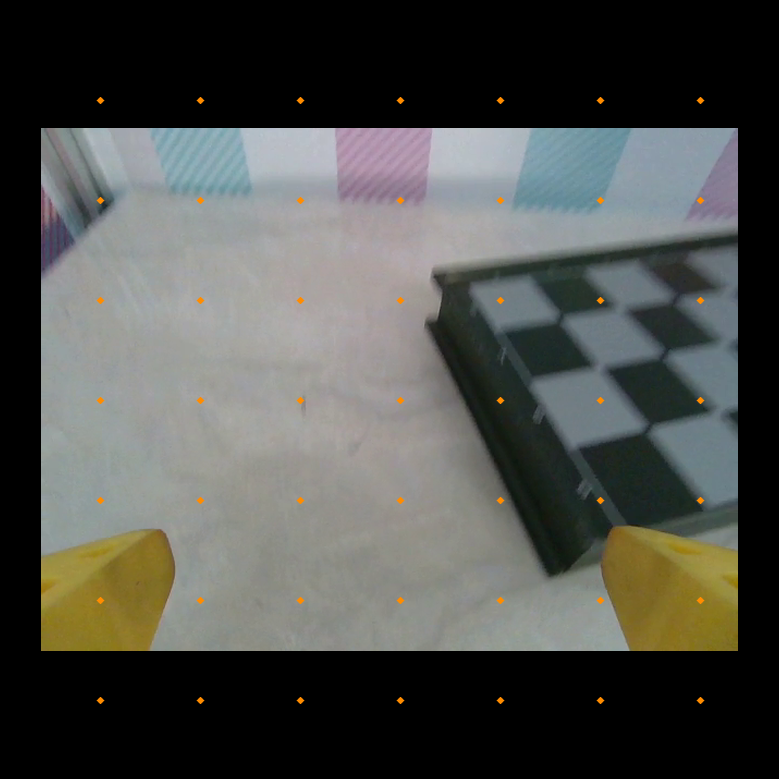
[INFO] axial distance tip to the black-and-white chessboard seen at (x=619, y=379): 129 mm
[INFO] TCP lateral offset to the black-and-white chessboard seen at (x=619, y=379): right by 119 mm
